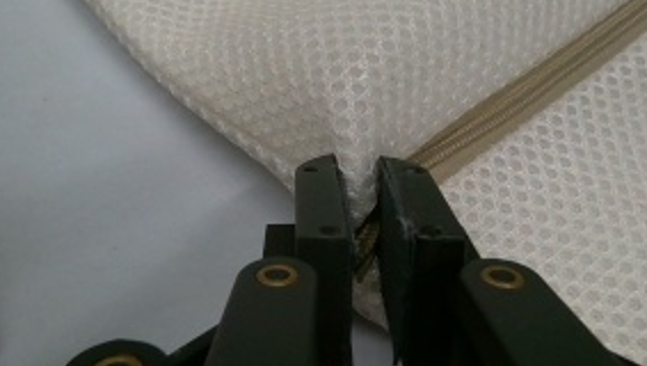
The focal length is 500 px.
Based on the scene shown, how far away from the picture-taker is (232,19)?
135mm

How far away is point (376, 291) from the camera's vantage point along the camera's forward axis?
0.315ft

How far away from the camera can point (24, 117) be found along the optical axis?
0.415ft

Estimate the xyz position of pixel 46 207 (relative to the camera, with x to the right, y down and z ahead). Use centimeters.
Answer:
(-6.5, 0.6, 11.5)

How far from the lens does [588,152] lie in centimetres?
12.8

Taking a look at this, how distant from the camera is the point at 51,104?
129mm

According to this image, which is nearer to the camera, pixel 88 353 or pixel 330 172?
pixel 88 353

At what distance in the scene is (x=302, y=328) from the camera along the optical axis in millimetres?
61

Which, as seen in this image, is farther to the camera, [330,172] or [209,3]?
[209,3]

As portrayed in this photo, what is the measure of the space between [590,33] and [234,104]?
0.372 feet

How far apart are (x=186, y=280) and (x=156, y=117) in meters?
0.045

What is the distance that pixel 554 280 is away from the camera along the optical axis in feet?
0.342

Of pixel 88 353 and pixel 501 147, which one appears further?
pixel 501 147

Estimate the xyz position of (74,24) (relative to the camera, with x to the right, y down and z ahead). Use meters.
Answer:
(-0.073, -0.046, 0.143)

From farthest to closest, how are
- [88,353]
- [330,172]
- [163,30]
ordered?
[163,30] > [330,172] > [88,353]

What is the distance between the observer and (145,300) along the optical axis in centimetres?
10.5

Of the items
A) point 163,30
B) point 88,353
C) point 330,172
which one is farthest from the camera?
point 163,30

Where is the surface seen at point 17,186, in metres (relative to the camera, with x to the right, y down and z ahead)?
(-0.074, 0.001, 0.117)

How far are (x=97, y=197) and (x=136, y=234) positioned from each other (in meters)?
0.014

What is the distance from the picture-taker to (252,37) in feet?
0.400

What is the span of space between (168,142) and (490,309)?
3.56 inches

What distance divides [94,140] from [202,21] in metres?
0.044

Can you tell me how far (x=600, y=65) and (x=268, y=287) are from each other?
130 mm
